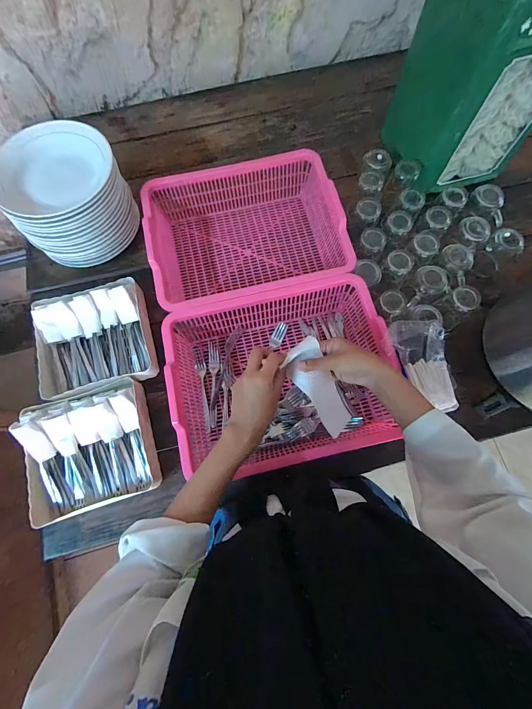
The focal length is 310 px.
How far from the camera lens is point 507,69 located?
20.07 inches

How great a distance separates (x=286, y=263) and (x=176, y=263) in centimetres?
25.2

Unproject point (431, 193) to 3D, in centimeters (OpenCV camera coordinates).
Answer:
(39.9, -38.6, 74.1)

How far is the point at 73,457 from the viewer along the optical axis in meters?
0.565

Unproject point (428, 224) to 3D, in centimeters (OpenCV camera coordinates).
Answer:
(34.1, -27.3, 64.9)

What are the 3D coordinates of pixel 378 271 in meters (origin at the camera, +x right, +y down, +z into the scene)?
(0.222, -0.164, 0.610)

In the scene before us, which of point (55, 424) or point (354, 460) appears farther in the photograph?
point (354, 460)

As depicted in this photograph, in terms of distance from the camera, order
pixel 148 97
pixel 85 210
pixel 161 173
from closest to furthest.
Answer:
pixel 85 210
pixel 161 173
pixel 148 97

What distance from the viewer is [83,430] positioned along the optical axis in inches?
22.31

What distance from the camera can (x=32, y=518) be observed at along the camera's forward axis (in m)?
0.520

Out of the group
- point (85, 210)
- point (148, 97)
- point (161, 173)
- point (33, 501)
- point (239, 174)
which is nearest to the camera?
point (33, 501)

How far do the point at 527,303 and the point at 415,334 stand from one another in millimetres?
168

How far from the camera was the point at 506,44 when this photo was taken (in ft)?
1.553

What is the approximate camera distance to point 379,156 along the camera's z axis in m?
0.711

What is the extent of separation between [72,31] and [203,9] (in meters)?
0.313

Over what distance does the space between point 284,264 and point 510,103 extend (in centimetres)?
51.6

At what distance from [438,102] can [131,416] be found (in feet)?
2.763

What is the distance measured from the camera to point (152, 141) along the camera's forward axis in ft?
2.693

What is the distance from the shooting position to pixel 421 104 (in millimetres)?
631

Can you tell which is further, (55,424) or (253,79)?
(253,79)

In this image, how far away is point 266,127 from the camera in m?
0.840

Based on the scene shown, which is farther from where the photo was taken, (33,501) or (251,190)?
(251,190)

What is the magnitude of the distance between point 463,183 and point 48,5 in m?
1.023
